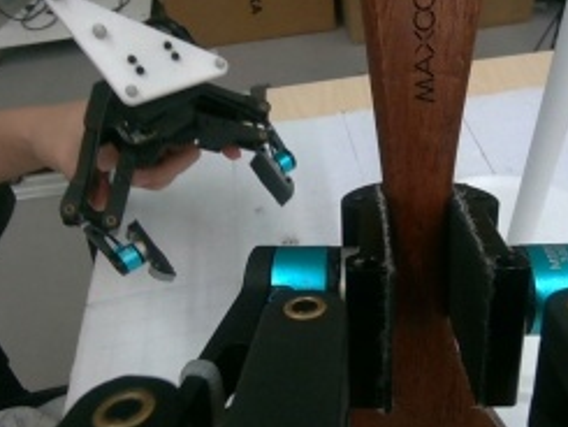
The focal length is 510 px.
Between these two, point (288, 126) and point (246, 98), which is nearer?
point (246, 98)

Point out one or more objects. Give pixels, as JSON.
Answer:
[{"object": "spoon", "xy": [418, 45]}]

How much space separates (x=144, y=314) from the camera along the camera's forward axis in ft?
1.382

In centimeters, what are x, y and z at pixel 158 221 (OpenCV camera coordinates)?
(-11.3, 0.7, 49.1)

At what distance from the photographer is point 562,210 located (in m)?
0.409

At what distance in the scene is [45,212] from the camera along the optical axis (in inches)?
57.67

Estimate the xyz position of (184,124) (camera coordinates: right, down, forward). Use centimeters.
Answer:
(-6.3, -5.8, 33.9)

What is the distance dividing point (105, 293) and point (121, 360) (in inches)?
2.72

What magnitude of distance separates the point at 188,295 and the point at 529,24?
2013 millimetres

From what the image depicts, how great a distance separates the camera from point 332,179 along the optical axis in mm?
491

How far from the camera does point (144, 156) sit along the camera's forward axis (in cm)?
33.8

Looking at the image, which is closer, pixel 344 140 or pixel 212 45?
pixel 344 140

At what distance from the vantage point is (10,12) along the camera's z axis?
6.876 feet

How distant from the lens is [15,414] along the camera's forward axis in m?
0.488

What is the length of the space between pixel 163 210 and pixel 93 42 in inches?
9.30

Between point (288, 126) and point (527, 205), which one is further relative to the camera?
point (288, 126)

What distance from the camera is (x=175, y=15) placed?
1861 mm

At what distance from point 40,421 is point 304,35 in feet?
5.688
